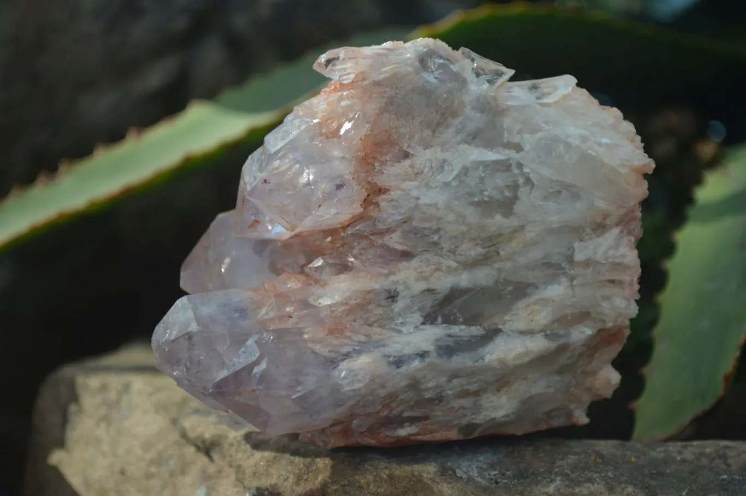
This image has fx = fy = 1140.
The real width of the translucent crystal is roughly 0.10 metres.
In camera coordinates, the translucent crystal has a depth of 0.27 metres.
